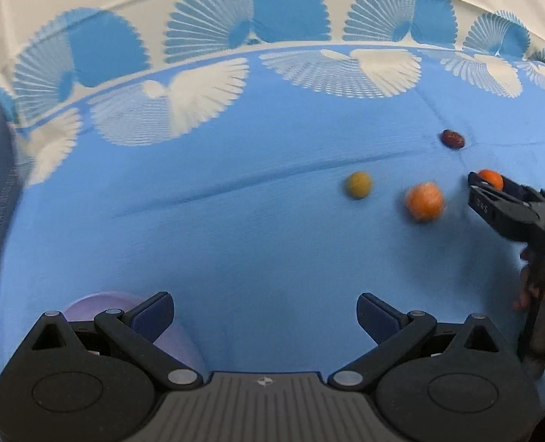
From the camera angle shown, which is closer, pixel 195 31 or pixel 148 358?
pixel 148 358

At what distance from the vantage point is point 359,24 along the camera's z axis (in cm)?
38.8

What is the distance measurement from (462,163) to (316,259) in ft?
0.735

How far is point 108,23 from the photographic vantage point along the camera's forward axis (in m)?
0.296

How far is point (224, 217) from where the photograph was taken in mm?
280

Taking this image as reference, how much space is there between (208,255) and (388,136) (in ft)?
0.817

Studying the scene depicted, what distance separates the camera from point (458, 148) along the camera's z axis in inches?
11.42

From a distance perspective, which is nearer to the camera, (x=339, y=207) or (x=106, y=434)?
(x=106, y=434)

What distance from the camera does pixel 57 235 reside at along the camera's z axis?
290 mm

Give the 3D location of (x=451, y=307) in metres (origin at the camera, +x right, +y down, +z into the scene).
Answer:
(0.164, 0.078, 0.210)

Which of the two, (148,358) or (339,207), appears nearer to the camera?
(148,358)

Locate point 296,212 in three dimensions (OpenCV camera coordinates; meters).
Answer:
(0.024, -0.009, 0.274)

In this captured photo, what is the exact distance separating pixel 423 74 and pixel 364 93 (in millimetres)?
138

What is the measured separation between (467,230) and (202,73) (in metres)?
0.426

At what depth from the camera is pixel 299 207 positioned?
0.277m

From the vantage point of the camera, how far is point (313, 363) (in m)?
0.204

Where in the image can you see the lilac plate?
(124,303)

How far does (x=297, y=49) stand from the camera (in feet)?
1.333
